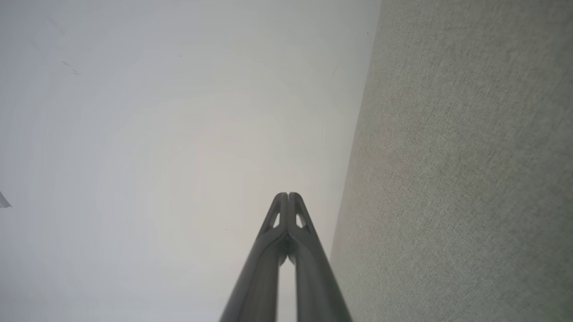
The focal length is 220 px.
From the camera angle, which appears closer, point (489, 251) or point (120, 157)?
point (489, 251)

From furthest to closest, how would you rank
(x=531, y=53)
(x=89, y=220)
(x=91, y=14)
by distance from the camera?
1. (x=89, y=220)
2. (x=91, y=14)
3. (x=531, y=53)

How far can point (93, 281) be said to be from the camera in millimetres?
662

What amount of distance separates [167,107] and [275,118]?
0.241 metres

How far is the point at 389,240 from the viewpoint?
0.819ft

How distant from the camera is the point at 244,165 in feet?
1.816

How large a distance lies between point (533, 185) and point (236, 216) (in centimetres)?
57.0

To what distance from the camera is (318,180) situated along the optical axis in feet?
1.917

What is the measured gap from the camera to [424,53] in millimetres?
196

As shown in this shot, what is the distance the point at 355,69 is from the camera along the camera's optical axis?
486 mm

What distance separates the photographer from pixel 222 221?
60.2cm

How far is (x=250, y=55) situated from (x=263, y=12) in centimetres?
8.5

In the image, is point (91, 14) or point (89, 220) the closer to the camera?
point (91, 14)

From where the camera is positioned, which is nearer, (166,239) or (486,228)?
(486,228)

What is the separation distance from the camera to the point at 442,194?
17.0cm

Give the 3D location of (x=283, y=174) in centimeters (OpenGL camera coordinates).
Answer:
(-0.5, -3.6, -57.0)

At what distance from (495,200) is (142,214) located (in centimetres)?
69.5

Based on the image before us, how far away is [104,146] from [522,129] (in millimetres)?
684

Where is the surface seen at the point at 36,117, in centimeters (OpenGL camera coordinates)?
(-56.8, 9.9, -48.2)

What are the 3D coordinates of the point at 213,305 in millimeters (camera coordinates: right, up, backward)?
(-233, -474, -721)

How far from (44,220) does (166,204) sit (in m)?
0.347

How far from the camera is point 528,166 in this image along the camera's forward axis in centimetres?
11.0

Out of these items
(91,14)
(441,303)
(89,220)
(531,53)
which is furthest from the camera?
(89,220)
